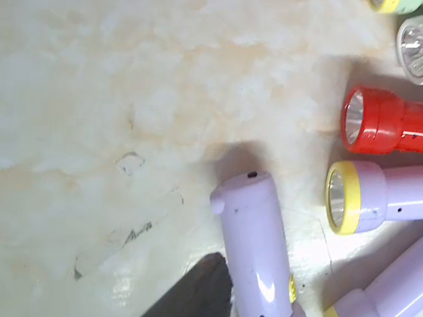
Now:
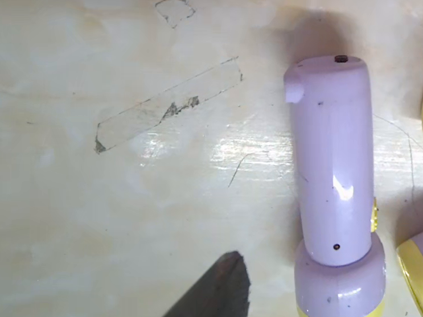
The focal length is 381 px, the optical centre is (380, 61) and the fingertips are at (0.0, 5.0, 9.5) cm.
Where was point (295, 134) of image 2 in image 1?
[224, 236]
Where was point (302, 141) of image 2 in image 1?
[228, 241]
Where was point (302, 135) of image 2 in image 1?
[228, 236]
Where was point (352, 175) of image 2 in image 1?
[268, 259]
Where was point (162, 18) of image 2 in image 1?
[121, 170]
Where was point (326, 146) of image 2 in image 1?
[245, 241]
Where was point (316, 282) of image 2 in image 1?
out of view
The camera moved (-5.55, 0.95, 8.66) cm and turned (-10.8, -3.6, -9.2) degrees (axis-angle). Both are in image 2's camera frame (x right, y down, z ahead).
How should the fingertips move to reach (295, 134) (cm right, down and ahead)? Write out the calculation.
Match in image 1: (224, 236)
Lens distortion: small
Without the rotation = (224, 236) rotated by (10.8, 3.6, 9.2) degrees = (241, 130)
Parallax in x = 241 − 295 = -54 px
Pixels from centre = 241 − 380 = -139 px
Depth = (focal length × move right − pixels from centre × move ahead) ÷ parallax = (381 × (-5.55) − (-139) × 8.66) ÷ (-54) = (-2114.55 − (-1203.74)) ÷ (-54) = -910.81 ÷ (-54) = 16.9 cm
Right of the camera ≈ -3.8 cm
Down from the camera ≈ 3.0 cm
From the fingertips = (right, down, depth) − fingertips = (-3.8, 3.0, 16.9) − (0.0, 5.0, 9.5) = (-3.8, -2.0, 7.4) cm
Between the fingers? no
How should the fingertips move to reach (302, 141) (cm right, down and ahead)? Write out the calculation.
Match in image 1: (228, 241)
Lens distortion: small
Without the rotation = (228, 241) rotated by (10.8, 3.6, 9.2) degrees = (244, 135)
Parallax in x = 244 − 302 = -58 px
Pixels from centre = 244 − 380 = -136 px
Depth = (focal length × move right − pixels from centre × move ahead) ÷ parallax = (381 × (-5.55) − (-136) × 8.66) ÷ (-58) = (-2114.55 − (-1177.76)) ÷ (-58) = -936.79 ÷ (-58) = 16.2 cm
Right of the camera ≈ -3.3 cm
Down from the camera ≈ 3.1 cm
From the fingertips = (right, down, depth) − fingertips = (-3.3, 3.1, 16.2) − (0.0, 5.0, 9.5) = (-3.3, -1.9, 6.7) cm
Between the fingers? no
